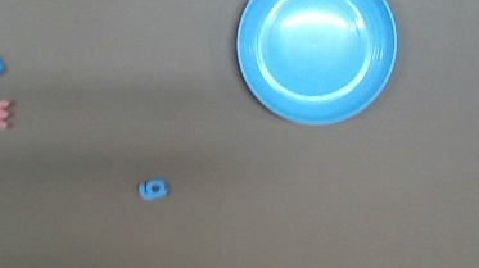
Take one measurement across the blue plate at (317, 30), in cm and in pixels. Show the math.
True span: about 19.6 cm
Edge pixels: (236, 42), (396, 42)
Span in the image = 396 - 236 = 160 px
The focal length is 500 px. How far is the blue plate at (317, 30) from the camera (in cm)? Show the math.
Distance from the camera = focal length * true span / span in the image = 500 * 19.6 / 160 = 61.2 cm
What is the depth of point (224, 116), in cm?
63.5
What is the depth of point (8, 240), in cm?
63.9
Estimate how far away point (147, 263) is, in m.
0.656
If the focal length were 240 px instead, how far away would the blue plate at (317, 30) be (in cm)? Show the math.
Distance from the camera = focal length * true span / span in the image = 240 * 19.6 / 160 = 29.4 cm
